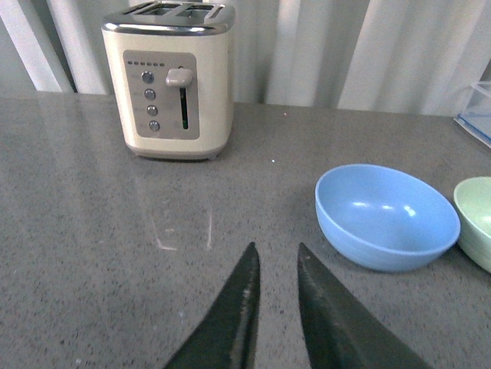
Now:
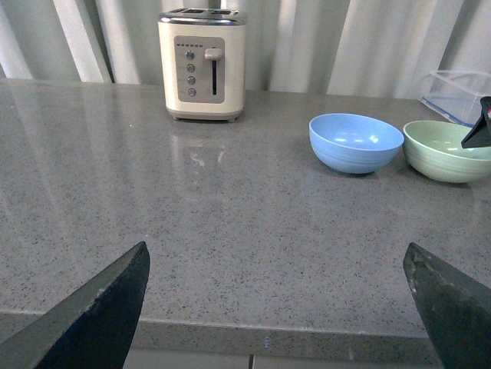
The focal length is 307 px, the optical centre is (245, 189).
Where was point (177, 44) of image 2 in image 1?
[128, 63]
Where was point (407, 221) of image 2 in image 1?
out of view
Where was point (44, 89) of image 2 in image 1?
out of view
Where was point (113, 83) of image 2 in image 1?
[75, 93]
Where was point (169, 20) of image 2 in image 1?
[117, 27]
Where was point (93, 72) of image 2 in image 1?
[49, 80]
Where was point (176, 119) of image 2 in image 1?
[139, 156]
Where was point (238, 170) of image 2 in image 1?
[210, 257]
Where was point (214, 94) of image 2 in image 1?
[185, 128]
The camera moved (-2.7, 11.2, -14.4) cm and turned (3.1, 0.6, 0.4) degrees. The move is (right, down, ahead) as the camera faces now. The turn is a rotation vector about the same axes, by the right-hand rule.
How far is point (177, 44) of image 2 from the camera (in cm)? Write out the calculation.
Match in image 1: (128, 63)
Lens distortion: small
Without the rotation = (128, 63) rotated by (-3.1, -0.6, -0.4) degrees = (126, 82)
Parallax in x = 126 - 177 = -51 px
Pixels from centre = 126 - 245 = -119 px
Depth = (focal length · move right - pixels from centre · move ahead) / parallax = (307 · (-2.7) - (-119) · (-14.4)) / (-51) = (-828.9 - 1713.6) / (-51) = -2542.5 / (-51) = 49.9 cm
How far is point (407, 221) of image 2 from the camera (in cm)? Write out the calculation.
Match in image 1: out of view, so can't triangulate
Depth by eye ≈ 35.4 cm
